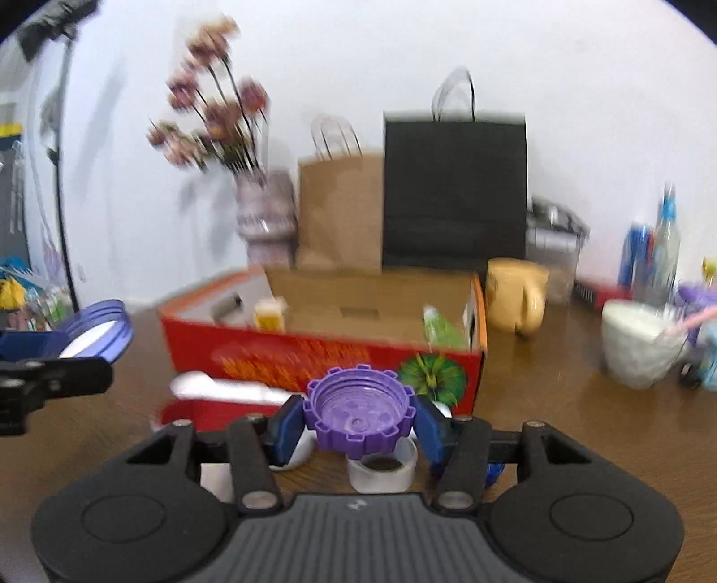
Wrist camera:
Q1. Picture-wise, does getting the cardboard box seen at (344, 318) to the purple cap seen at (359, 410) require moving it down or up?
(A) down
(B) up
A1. A

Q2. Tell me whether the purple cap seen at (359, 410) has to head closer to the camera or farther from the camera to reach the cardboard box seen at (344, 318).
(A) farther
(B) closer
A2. A

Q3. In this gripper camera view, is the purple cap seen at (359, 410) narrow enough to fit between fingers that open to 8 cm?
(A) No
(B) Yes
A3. B

